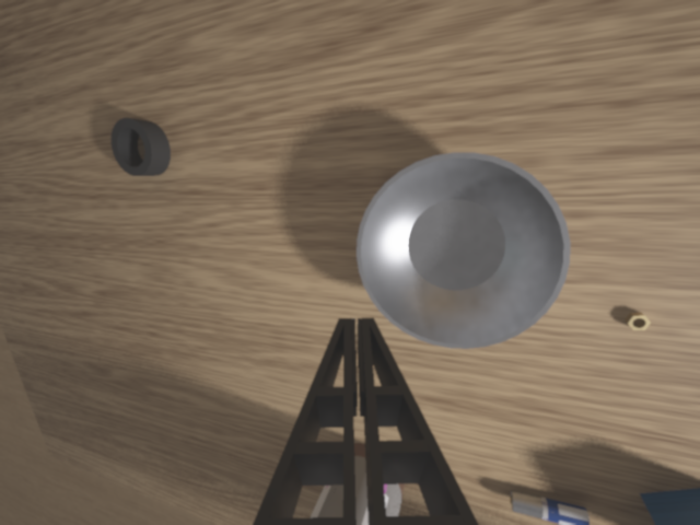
1. is the bowl at (463, 251) closer than 11 inches to the camera
a) Yes
b) No
a
2. Check if the spot at pixel (555, 127) is closer to camera than the battery at (548, 509).
a) Yes
b) No
a
3. In this photo, does the nut at (640, 325) lie less than 4 inches from the point the shot was taken from?
a) No
b) Yes
a
4. If I drew a straight line from the bowl at (463, 251) to the battery at (548, 509), how long would it be?
a) 4.7 inches
b) 8.2 inches
c) 14.3 inches
b
5. What's the distance from my viewpoint to the spot at pixel (482, 114)?
a) 7.7 inches
b) 12.1 inches
a
6. Depth of the spot at pixel (363, 82) from the viewer?
a) 8.4 inches
b) 37.5 inches
c) 4.0 inches
d) 17.8 inches
a
7. Of the two, the spot at pixel (468, 6) and the spot at pixel (315, 392), which is closest to the camera?
a) the spot at pixel (315, 392)
b) the spot at pixel (468, 6)
a
